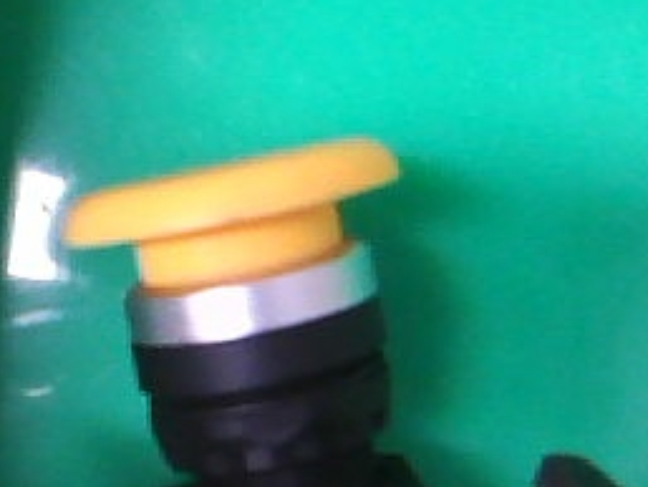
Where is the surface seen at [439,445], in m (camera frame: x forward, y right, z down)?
(0.167, 0.015, 0.027)

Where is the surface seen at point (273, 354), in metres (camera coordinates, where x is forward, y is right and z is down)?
(0.132, -0.005, 0.012)

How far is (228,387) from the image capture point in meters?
0.132

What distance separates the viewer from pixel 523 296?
0.552 feet

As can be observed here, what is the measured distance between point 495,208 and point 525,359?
0.021 meters

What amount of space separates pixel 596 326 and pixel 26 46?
0.277 ft

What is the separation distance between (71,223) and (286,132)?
0.040 metres

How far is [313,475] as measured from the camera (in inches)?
5.33

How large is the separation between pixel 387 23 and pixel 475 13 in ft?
0.039

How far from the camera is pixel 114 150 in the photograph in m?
0.162

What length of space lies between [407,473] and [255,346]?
27mm

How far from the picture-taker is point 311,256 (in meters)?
0.134

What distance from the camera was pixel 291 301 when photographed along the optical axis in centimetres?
13.2

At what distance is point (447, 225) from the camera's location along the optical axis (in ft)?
0.549

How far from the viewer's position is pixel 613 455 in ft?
0.557

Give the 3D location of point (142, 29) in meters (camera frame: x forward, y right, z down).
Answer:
(0.162, -0.024, -0.028)

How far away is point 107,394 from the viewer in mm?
162
